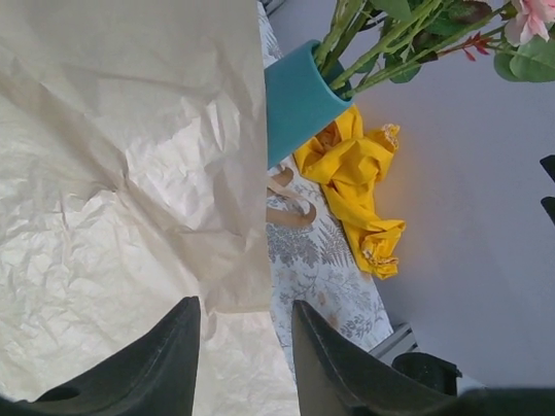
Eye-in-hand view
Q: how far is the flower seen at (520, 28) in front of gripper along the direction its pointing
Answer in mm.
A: 277
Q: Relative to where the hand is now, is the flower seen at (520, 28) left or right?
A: right
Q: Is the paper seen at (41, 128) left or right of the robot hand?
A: left
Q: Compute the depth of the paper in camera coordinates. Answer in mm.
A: 399
